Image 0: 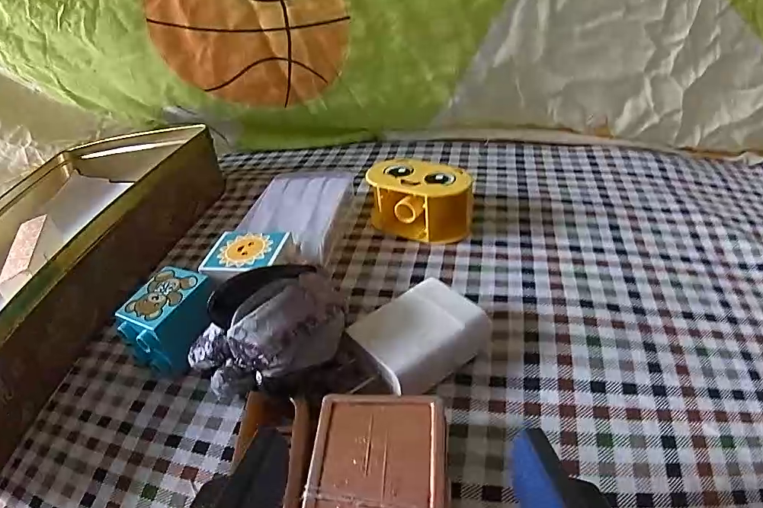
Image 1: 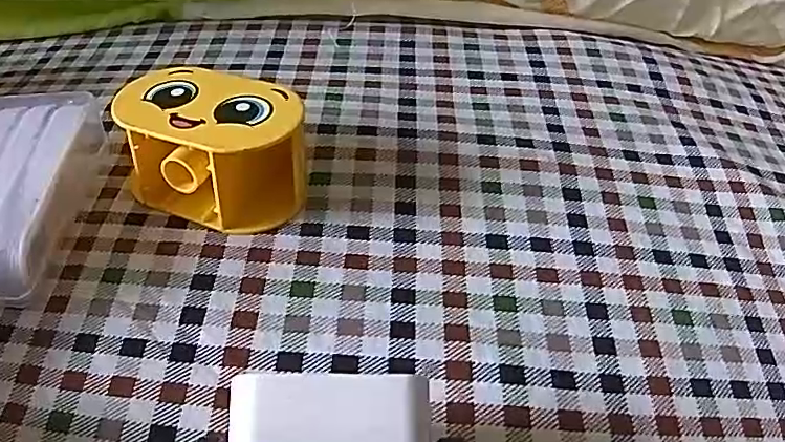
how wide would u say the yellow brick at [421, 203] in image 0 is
5.6 cm

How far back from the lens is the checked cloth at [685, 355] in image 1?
15.5 cm

